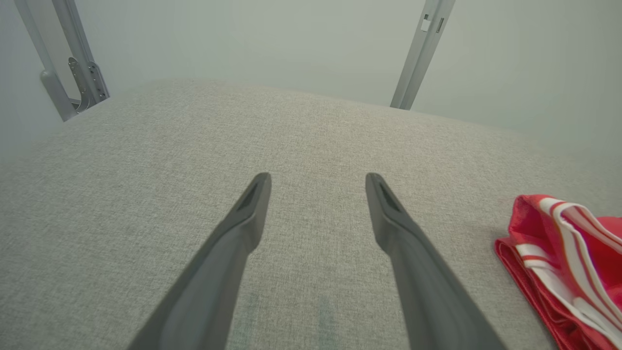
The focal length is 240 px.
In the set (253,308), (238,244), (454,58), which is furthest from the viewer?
(454,58)

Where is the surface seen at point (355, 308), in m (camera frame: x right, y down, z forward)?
(0.028, 0.097, 0.155)

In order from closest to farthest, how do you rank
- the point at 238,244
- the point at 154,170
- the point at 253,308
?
the point at 238,244, the point at 253,308, the point at 154,170

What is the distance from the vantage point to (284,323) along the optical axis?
0.473 ft

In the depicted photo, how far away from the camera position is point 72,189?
0.646 ft

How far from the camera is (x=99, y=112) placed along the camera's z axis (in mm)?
311

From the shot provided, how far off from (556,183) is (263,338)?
1.242ft

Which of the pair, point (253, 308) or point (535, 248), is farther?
point (535, 248)

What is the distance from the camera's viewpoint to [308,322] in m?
0.146

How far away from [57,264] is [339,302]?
197 mm

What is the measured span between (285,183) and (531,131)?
903mm

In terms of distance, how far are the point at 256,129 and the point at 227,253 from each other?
24.4 centimetres

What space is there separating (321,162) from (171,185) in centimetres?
14.9

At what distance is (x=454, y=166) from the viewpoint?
28.2 cm

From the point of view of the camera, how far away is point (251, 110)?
13.29 inches

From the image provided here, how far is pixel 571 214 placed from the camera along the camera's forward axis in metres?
0.153

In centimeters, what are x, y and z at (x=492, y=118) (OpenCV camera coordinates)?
(56.5, -14.2, 73.2)

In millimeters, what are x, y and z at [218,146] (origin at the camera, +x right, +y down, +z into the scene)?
(-105, -20, 262)

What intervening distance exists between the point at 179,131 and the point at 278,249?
0.635 feet

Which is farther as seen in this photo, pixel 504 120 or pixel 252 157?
pixel 504 120

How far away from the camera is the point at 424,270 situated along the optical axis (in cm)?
6.2

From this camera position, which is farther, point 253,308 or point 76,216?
point 76,216

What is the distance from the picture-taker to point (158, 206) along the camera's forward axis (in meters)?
0.193
